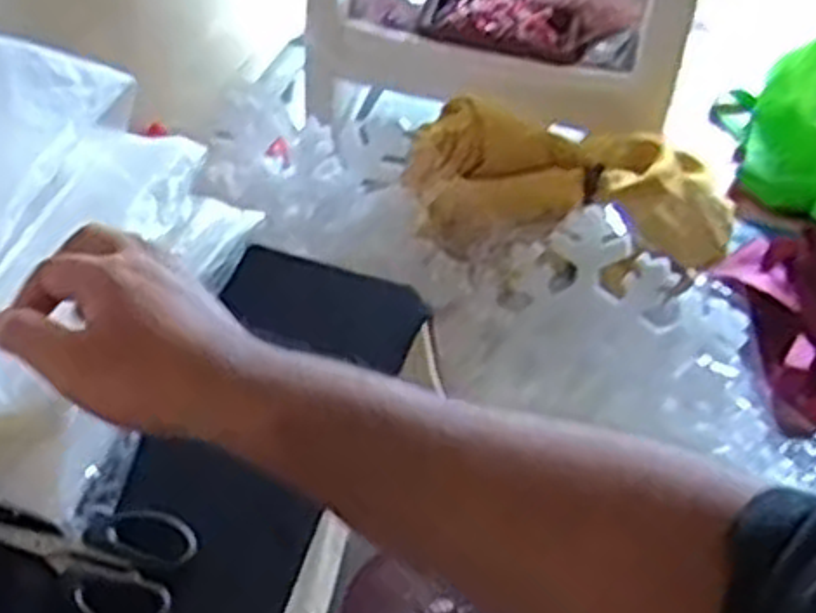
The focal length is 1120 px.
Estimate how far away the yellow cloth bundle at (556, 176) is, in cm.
127.0
